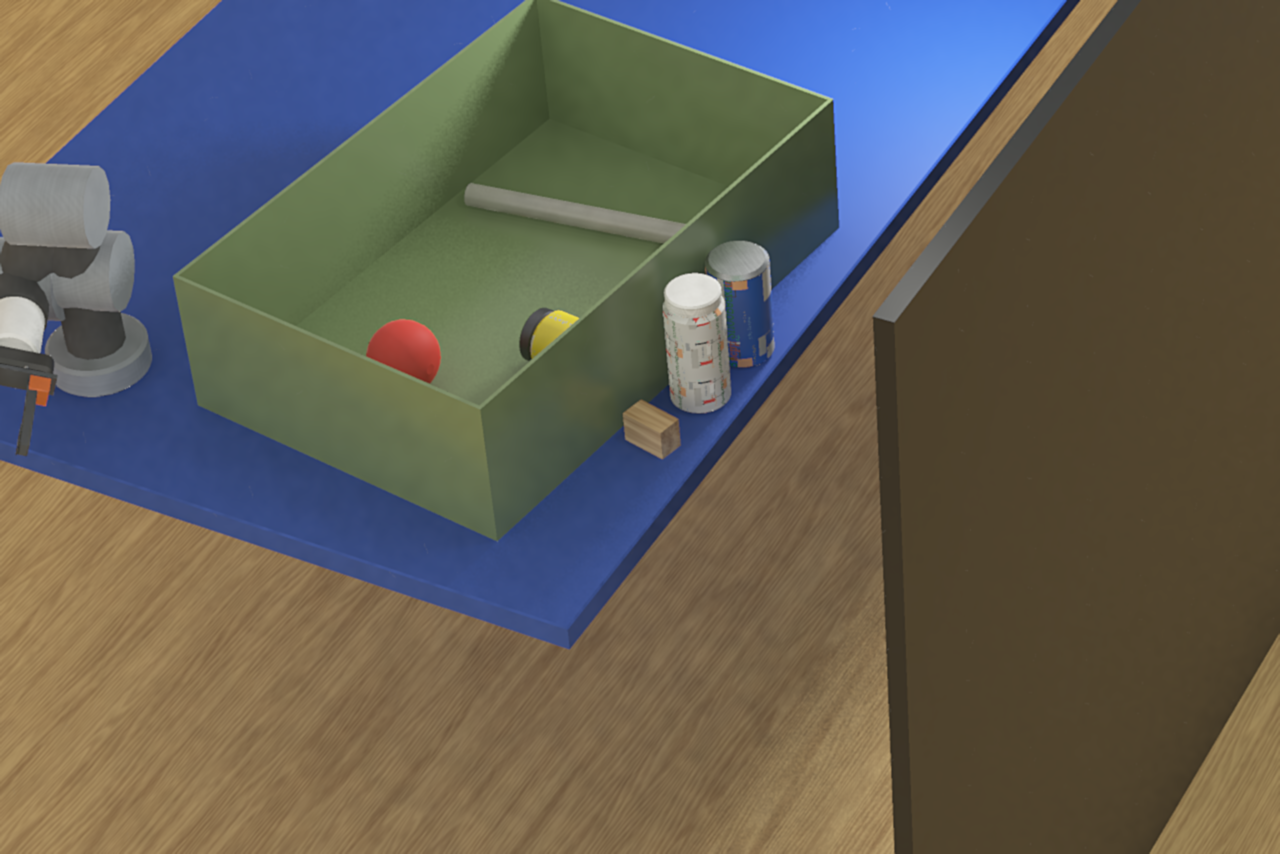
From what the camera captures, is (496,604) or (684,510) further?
(684,510)

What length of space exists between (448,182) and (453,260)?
0.11 m

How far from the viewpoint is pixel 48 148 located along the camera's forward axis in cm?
543.0

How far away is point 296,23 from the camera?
171.28 inches

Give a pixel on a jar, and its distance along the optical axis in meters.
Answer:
(696, 343), 3.675 meters

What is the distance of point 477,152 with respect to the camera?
4.06 meters

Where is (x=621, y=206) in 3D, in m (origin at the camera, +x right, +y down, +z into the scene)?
(-0.020, -0.242, 4.019)

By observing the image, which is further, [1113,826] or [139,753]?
[139,753]

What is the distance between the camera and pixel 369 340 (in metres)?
3.87

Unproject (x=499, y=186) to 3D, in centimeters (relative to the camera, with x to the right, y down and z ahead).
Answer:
(-15.6, -26.7, 406.4)

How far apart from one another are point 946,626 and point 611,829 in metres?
1.02

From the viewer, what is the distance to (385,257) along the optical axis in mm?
3979

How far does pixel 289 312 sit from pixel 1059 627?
0.88 meters

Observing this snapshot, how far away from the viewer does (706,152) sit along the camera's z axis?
13.200ft

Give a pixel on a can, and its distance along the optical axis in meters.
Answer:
(744, 300), 3.731 meters

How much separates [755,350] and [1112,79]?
22.74 inches

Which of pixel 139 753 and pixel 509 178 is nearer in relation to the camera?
pixel 509 178

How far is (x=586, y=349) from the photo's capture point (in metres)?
3.62

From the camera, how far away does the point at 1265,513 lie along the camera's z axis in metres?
4.24
